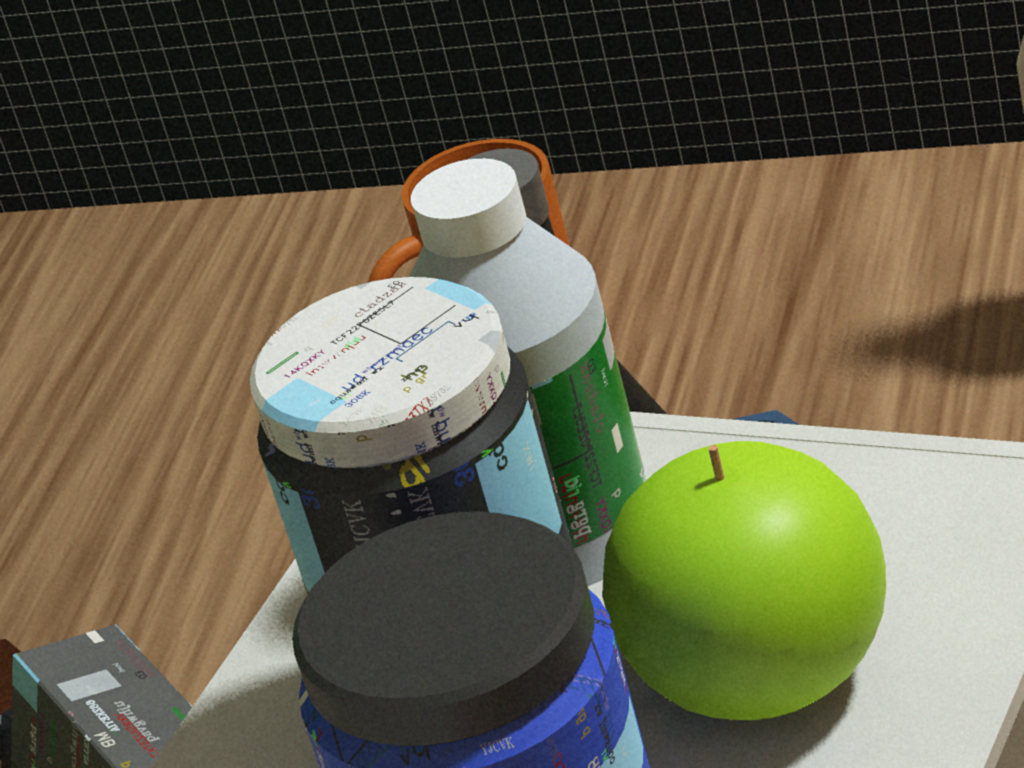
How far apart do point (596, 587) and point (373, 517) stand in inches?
4.93

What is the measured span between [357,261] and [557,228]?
0.156 m

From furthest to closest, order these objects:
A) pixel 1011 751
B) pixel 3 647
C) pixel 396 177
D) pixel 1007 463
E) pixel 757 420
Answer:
pixel 396 177 → pixel 757 420 → pixel 3 647 → pixel 1011 751 → pixel 1007 463

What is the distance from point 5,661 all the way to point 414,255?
0.342 metres

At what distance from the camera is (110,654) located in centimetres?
103.4

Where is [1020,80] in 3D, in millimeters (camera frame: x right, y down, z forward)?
(211, -126, 1286)

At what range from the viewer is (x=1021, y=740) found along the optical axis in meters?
0.981

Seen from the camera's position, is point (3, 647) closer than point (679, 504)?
No

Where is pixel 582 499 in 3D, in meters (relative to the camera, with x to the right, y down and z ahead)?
(0.020, 0.033, 0.890)

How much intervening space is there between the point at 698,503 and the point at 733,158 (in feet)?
3.373

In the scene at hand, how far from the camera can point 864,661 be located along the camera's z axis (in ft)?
2.797

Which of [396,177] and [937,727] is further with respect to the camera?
[396,177]

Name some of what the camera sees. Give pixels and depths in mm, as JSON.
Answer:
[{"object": "jar", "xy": [463, 653], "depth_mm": 718}]

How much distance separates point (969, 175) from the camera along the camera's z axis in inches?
58.53

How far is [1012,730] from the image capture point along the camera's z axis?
3.215 feet

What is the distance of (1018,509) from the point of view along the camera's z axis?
2.923ft

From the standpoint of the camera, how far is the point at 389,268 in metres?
1.408

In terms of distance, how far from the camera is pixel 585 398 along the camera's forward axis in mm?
877
